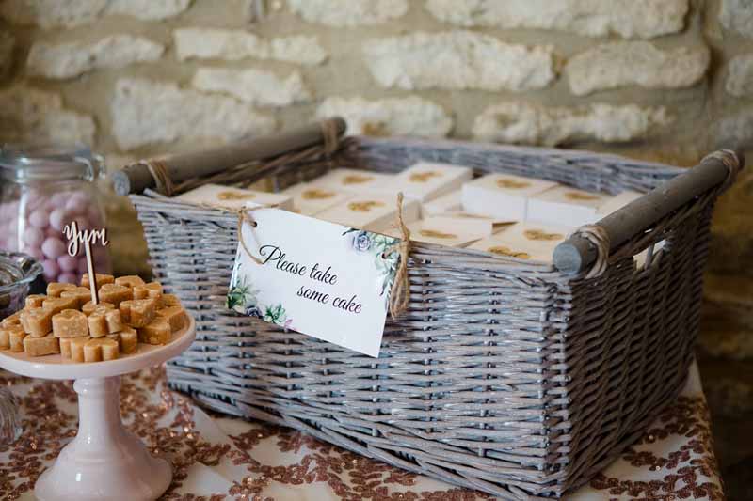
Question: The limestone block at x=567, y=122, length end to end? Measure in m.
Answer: Approx. 0.238 m.

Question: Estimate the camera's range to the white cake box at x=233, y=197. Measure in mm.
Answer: Approx. 1349 mm.

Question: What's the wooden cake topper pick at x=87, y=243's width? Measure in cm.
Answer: Approx. 3.9 cm.

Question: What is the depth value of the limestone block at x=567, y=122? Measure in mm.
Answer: Approx. 1591 mm.

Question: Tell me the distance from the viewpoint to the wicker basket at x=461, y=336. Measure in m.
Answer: Approx. 1.190 m.

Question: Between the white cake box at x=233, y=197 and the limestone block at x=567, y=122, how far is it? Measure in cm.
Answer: Approx. 46.3 cm.

